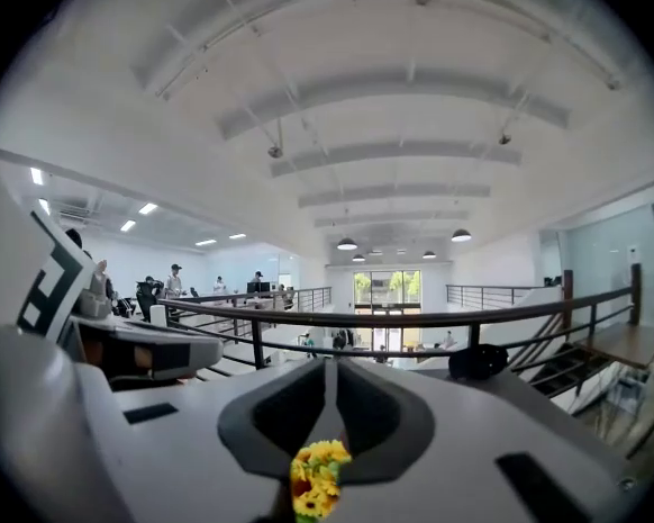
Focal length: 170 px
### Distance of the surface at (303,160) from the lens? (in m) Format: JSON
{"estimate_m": 3.31}

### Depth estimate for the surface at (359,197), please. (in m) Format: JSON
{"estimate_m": 4.54}

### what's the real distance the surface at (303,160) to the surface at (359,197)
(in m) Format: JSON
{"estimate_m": 1.87}

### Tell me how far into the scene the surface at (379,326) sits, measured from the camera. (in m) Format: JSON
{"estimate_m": 0.88}

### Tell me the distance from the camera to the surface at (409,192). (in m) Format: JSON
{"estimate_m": 4.18}

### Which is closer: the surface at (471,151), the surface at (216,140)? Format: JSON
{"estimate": "surface at (216,140)"}

